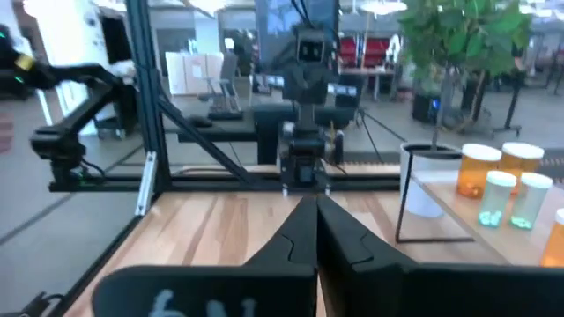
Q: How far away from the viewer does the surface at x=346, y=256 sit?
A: 6.3 centimeters.
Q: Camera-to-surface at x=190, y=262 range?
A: 48.2 centimeters.
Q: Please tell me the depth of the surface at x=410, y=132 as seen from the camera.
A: 413.7 centimeters.
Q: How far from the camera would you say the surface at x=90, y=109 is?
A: 71.8 centimeters.
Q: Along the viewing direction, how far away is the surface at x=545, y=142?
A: 359.4 centimeters.
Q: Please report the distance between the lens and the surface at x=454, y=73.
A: 54.6 centimeters.
